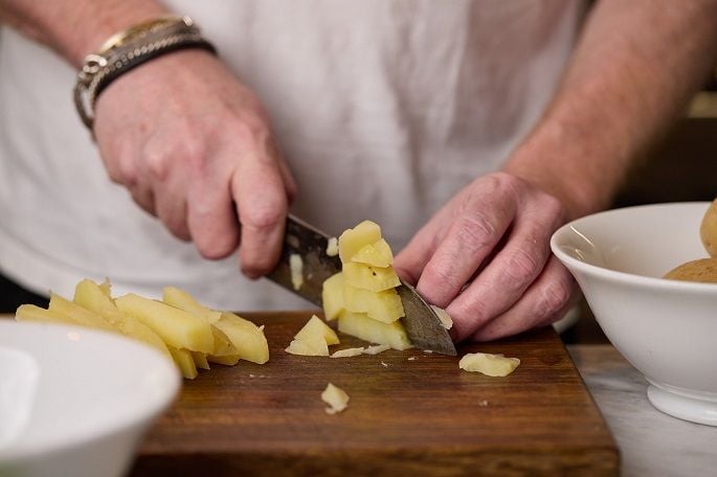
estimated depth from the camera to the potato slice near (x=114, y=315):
34 in
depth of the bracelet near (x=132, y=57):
40 in
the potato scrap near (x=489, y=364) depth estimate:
34 in
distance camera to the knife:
38 in
